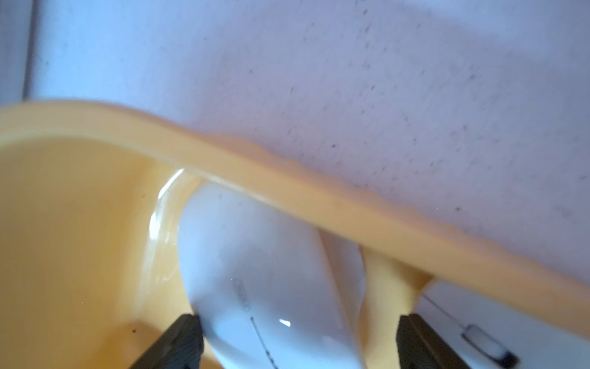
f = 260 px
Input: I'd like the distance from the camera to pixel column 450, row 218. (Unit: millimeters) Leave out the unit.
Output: 106
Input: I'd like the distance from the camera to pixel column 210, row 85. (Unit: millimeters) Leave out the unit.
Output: 108
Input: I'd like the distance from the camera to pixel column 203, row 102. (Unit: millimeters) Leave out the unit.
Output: 110
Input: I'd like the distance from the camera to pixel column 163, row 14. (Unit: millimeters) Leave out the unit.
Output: 104
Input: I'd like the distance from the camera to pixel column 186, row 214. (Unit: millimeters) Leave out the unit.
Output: 94
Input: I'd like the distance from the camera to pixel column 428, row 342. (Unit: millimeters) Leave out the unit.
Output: 76
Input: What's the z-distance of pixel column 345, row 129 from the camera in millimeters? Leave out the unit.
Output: 104
